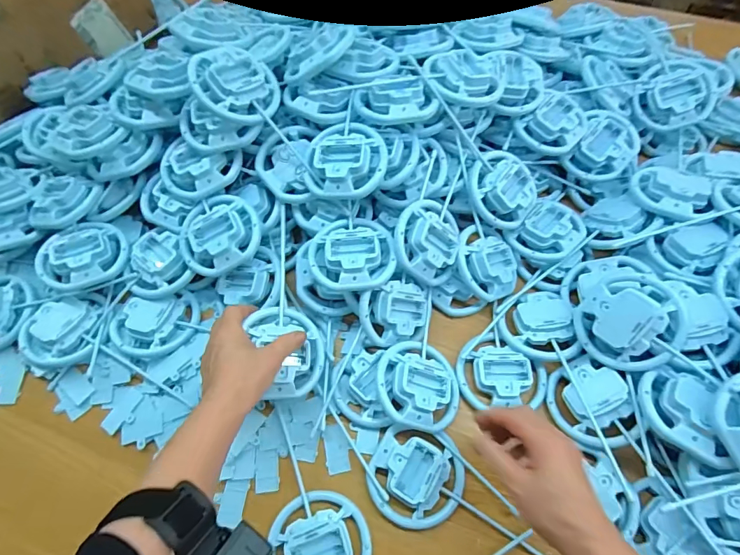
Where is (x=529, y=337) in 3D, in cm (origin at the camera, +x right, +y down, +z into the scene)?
(19.2, 7.3, 50.1)

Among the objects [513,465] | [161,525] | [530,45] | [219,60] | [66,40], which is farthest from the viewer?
[66,40]

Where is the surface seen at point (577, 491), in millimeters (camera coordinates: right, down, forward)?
(159, 164, 320)

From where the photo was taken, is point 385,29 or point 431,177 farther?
point 385,29

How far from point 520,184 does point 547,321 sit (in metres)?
0.187

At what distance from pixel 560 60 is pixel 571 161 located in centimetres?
16.9

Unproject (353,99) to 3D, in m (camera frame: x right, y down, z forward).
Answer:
(-0.021, -0.227, 0.531)

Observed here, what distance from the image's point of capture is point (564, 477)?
0.326 meters

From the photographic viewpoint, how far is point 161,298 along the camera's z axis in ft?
1.762

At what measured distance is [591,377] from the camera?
18.42 inches

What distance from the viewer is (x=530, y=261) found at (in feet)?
1.886

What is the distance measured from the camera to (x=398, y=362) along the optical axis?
18.76 inches

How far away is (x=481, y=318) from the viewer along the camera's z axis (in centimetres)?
55.0

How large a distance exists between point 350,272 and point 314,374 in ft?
0.405

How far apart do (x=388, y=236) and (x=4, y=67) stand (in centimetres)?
68.4

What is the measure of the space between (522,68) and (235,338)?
1.669ft

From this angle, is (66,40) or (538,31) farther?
(66,40)

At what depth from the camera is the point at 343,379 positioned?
50.3cm

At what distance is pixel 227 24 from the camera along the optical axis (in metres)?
0.565

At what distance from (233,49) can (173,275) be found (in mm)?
289

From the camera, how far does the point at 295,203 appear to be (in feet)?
1.781

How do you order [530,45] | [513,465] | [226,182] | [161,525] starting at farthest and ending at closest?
[530,45]
[226,182]
[513,465]
[161,525]

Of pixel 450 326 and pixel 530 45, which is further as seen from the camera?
pixel 530 45
